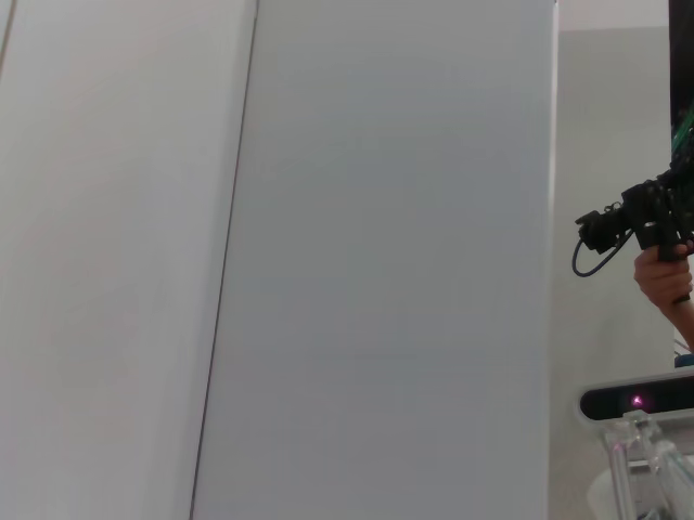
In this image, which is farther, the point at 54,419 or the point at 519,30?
the point at 519,30

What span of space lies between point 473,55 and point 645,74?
0.959 m

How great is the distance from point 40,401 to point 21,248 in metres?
0.126

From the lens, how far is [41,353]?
0.535m

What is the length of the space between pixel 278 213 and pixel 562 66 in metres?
1.074

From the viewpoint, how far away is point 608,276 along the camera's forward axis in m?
1.479

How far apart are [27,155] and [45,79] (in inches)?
2.54

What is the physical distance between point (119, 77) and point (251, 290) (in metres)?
0.305

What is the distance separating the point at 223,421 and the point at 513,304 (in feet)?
1.202

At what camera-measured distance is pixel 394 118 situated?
2.645 feet

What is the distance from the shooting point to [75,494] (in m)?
0.584

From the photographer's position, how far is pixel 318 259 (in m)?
0.804

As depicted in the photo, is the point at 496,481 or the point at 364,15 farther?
the point at 364,15

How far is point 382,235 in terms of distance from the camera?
2.572 ft

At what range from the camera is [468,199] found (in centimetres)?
75.9

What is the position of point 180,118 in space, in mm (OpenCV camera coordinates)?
(-176, -160, 733)

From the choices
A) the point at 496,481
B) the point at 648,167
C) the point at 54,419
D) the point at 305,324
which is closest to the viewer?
the point at 54,419

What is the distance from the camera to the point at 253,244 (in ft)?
2.740

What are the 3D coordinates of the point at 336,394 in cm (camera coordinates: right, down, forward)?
(-0.4, 15.3, 76.2)

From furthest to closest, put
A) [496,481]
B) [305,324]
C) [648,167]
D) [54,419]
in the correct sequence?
[648,167]
[305,324]
[496,481]
[54,419]

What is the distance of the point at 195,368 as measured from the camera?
0.792 m

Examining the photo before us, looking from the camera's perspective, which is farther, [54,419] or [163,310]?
[163,310]

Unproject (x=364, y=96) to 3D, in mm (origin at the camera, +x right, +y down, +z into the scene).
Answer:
(31, -207, 824)
